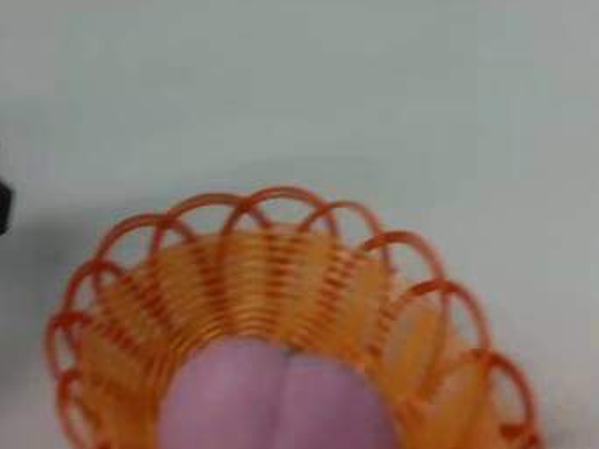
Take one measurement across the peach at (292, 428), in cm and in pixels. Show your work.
Actual size ≈ 6.2 cm
Opposite edges: (157, 428), (395, 428)
Size in pixels = 395 - 157 = 238 px
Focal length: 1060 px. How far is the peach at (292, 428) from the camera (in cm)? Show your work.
Depth = focal length * actual size / size in pixels = 1060 * 6.2 / 238 = 27.6 cm
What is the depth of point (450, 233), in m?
0.409
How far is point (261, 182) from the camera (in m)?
0.456
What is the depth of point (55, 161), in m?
0.494
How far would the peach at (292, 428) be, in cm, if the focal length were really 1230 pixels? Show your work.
Depth = focal length * actual size / size in pixels = 1230 * 6.2 / 238 = 32.0 cm
